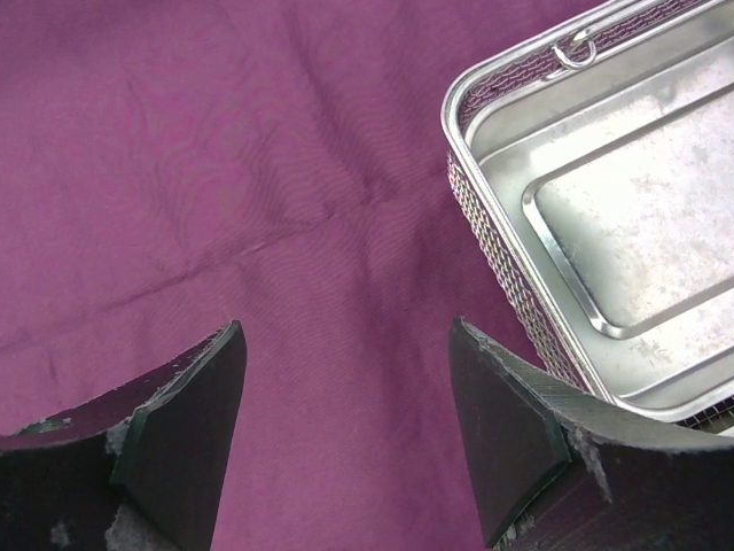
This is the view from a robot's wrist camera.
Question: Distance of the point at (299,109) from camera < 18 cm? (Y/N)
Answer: N

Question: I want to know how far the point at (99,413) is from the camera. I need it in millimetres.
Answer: 79 mm

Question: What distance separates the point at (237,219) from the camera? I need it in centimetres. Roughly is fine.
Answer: 28 cm

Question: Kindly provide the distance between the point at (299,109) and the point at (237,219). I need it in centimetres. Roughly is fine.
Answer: 8 cm

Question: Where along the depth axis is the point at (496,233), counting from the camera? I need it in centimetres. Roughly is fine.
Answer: 22 cm

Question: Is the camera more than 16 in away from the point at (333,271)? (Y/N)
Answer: N

